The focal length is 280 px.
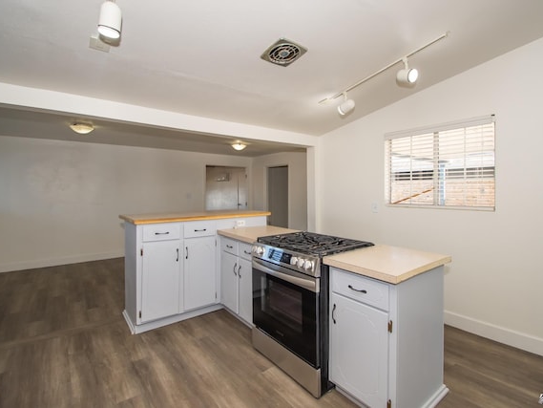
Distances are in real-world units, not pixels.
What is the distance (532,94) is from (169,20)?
9.23 ft

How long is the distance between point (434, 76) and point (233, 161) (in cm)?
522

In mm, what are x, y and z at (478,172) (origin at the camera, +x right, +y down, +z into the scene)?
(1949, -296, 2576)

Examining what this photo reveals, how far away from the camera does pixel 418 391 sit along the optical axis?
161cm

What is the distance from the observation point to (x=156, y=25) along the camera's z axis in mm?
1705

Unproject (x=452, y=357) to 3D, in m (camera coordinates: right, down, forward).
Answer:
(1.47, 1.25, 2.23)

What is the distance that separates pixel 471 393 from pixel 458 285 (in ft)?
3.75

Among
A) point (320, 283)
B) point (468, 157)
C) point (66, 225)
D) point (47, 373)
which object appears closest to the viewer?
point (320, 283)

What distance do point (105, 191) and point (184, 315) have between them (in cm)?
370

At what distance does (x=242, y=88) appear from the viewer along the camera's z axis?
2.56 m

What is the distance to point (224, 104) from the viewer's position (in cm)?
284

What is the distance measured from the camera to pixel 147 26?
1706mm

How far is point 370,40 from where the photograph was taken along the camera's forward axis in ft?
6.67

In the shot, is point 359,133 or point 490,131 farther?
point 359,133

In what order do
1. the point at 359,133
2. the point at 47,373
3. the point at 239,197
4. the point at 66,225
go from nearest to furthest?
the point at 47,373
the point at 359,133
the point at 66,225
the point at 239,197

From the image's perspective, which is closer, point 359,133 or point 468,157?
point 468,157

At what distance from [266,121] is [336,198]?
1.42m

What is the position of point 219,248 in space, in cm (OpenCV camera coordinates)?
(-56, 49, 307)

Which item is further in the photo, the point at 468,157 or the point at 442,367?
the point at 468,157

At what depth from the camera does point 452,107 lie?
107 inches

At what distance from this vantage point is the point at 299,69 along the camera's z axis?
2.33m

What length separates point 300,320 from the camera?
192 cm

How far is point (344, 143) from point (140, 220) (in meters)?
2.66
